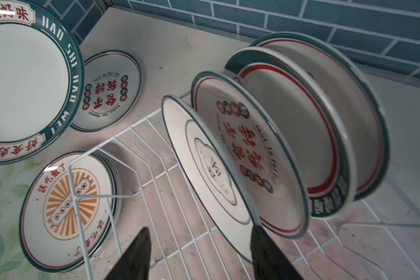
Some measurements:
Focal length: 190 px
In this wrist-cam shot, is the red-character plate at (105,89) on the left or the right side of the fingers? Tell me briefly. Relative to the gripper, the red-character plate at (105,89) is on the left.
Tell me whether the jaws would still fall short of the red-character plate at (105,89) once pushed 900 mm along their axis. No
